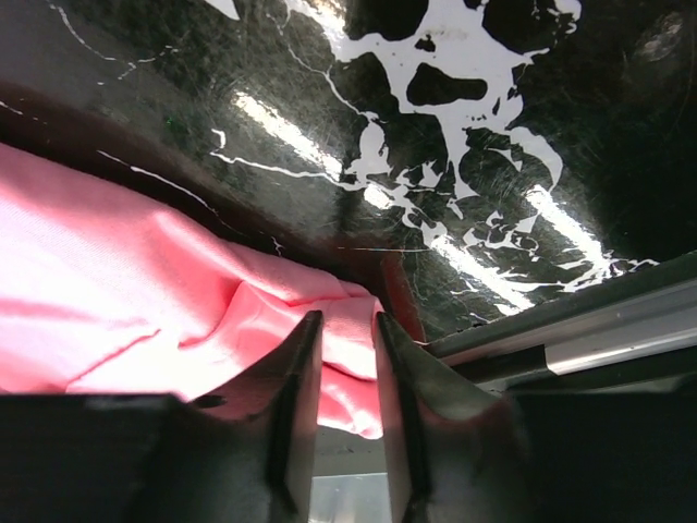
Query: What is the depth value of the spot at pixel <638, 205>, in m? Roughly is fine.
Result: approx. 0.11 metres
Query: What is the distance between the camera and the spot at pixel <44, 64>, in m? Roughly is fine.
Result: approx. 0.11 metres
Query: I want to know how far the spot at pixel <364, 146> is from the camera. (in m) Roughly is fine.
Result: approx. 0.11 metres
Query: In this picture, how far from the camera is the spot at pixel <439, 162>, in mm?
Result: approx. 114 millimetres
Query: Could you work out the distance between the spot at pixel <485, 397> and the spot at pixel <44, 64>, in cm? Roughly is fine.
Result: approx. 14 centimetres
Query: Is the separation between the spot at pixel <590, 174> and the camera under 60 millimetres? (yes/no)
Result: no
